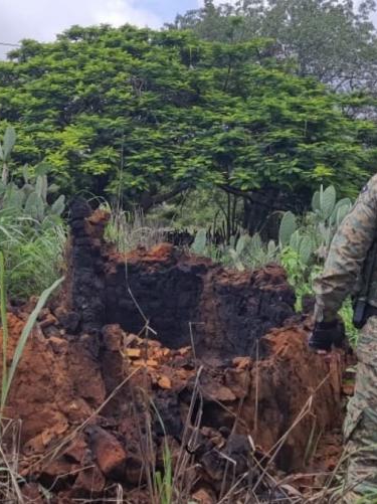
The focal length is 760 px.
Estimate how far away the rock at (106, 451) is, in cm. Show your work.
Edges: (97, 425), (117, 478)
Actual span ≈ 16.8 cm
Apparent span = sqrt((117 - 97)^2 + (478 - 425)^2) = 57 px
Depth = focal length * actual span / apparent span = 760 * 16.8 / 57 = 224.0 cm
